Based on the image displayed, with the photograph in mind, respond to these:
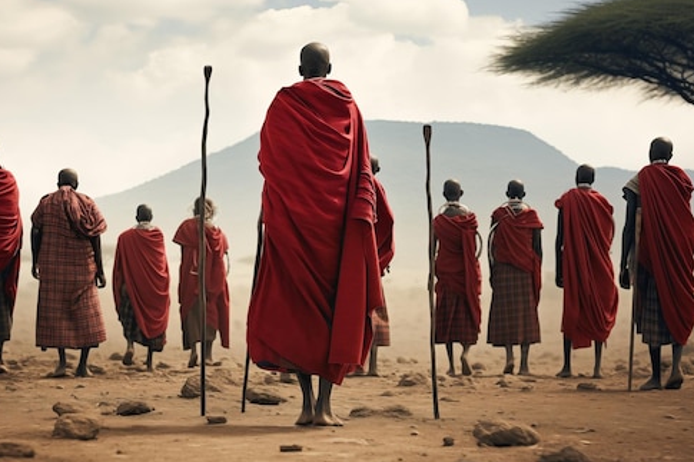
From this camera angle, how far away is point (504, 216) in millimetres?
12511

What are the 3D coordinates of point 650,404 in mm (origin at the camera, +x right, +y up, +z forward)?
(2486, -1419, 8762)

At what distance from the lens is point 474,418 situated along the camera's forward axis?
7.57m

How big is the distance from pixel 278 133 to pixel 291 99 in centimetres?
25

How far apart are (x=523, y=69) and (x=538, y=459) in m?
19.6

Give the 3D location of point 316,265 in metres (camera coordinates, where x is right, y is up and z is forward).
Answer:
(-0.19, -0.22, 6.79)

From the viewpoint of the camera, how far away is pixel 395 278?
69364mm

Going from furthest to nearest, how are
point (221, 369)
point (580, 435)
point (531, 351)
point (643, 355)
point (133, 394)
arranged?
point (531, 351)
point (643, 355)
point (221, 369)
point (133, 394)
point (580, 435)

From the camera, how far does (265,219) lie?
22.7 ft

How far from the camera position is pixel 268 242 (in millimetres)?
6873

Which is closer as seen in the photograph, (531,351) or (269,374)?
(269,374)

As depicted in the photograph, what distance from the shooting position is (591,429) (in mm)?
6960

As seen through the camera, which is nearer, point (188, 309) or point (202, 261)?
point (202, 261)

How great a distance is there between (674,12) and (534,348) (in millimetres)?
7700

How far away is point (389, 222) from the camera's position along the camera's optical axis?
7246 mm

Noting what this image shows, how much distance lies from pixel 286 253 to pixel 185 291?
20.7ft

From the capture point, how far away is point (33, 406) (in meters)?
8.02

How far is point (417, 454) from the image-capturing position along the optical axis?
5.66 metres

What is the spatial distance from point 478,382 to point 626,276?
190cm

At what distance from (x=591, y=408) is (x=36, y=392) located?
4643 mm

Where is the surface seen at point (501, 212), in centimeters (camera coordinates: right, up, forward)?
(182, 22, 1254)

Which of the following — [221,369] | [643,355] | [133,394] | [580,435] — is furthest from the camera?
[643,355]

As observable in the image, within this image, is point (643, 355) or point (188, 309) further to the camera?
point (643, 355)
